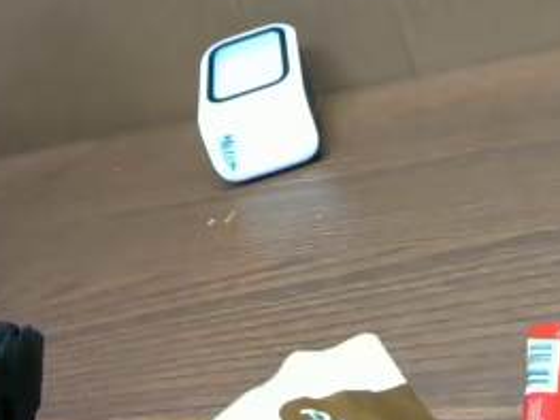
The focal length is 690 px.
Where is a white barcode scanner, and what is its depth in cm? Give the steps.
Position in the image: (256, 114)
Opposite edges: (199, 117), (307, 91)
Span in the image = √((307 - 199)² + (117 - 91)²) = 111 px
True span ≈ 8.8 cm
Distance from the camera = focal length · true span / span in the image = 690 · 8.8 / 111 = 54.7 cm
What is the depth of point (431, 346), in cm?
34.3
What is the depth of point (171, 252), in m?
0.504
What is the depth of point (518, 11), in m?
0.600
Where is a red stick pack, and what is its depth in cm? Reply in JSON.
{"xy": [558, 406], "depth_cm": 27.8}
